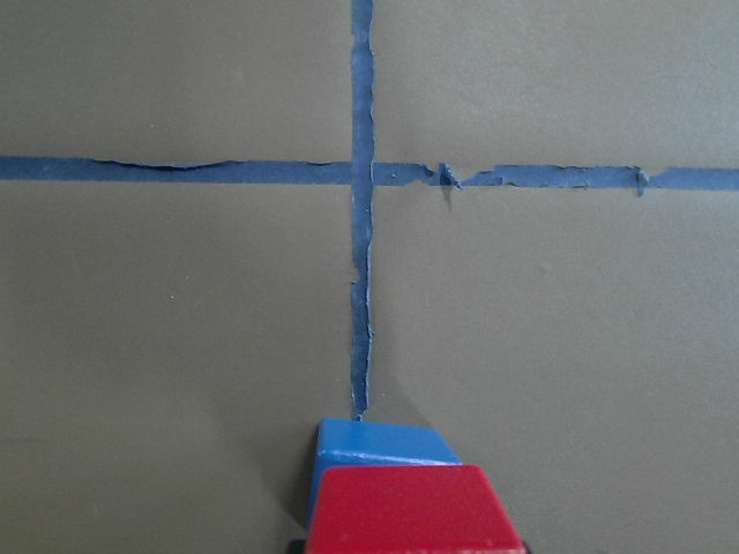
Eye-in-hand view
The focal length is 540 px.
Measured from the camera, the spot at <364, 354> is 9.1 in away.
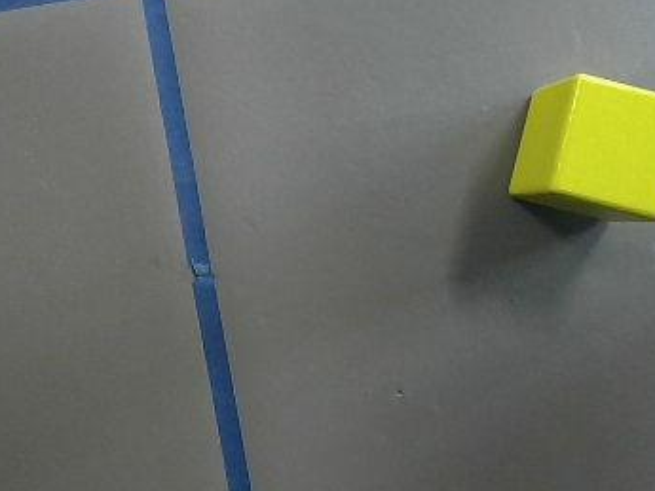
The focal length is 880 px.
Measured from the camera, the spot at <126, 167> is 15.0 in away.
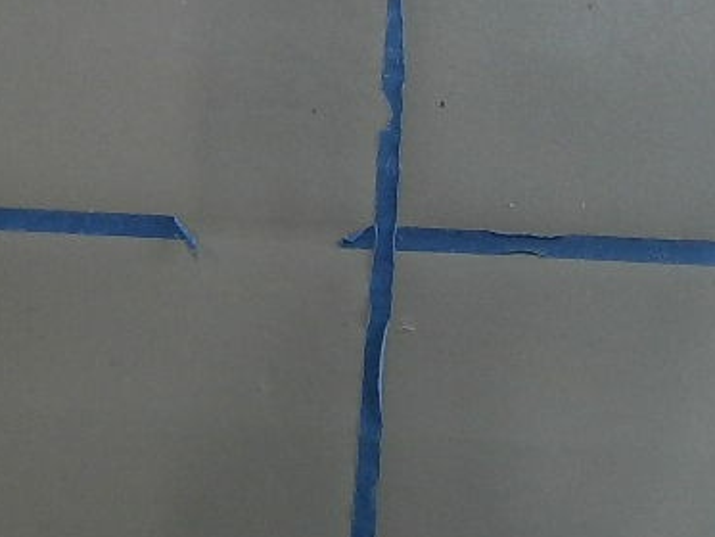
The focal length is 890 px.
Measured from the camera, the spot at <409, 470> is 14.3 in away.
